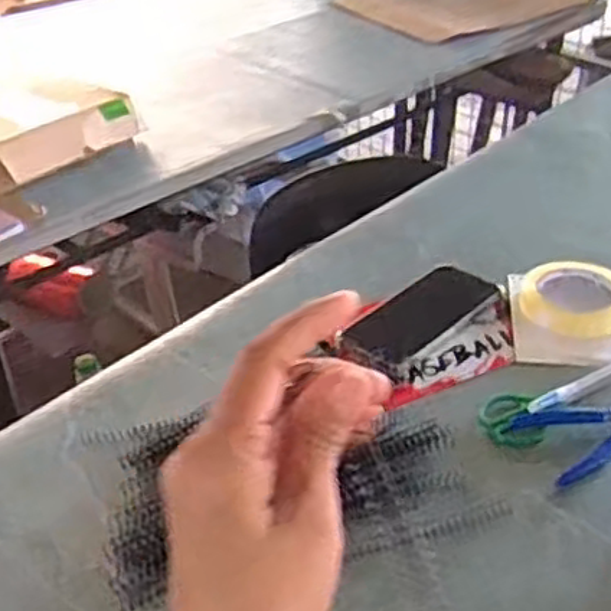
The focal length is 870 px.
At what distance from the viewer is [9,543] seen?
0.63 metres

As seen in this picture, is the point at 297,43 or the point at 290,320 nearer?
the point at 290,320

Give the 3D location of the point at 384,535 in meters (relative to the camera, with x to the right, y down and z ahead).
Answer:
(0.057, 0.165, 0.610)

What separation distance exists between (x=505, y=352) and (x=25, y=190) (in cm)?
81.6

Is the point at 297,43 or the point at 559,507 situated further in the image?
the point at 297,43

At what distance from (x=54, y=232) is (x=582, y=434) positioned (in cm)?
86.3

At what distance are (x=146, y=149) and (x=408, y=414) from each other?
91.0 cm

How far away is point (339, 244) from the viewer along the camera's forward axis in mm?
1007

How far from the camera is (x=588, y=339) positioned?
805 mm

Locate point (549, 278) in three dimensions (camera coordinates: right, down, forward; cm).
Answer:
(24.6, -2.6, 86.1)

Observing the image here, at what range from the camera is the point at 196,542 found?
0.27 metres

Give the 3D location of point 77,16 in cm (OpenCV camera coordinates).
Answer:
(-57.4, -72.9, 234.2)

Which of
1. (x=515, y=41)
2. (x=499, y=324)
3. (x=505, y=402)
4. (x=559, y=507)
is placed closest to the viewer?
(x=559, y=507)

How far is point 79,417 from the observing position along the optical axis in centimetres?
74.3

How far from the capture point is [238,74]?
1853 millimetres

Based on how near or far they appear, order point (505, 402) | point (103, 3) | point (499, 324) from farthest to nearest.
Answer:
point (103, 3)
point (499, 324)
point (505, 402)

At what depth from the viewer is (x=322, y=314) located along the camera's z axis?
0.29 m

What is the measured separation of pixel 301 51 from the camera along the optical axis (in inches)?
75.39

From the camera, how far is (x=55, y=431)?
28.63 inches

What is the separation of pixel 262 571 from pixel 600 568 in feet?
1.30

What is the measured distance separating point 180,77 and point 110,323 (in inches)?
21.33

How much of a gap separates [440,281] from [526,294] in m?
0.09

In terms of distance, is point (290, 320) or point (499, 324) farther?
point (499, 324)
